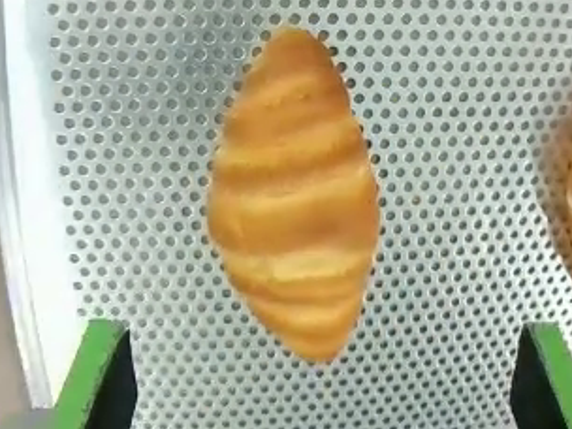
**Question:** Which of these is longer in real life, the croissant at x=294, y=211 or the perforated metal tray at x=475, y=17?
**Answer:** perforated metal tray

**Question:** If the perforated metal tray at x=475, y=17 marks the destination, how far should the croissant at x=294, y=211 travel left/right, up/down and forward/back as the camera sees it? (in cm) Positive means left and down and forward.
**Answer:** [-7.8, -8.2, +4.2]

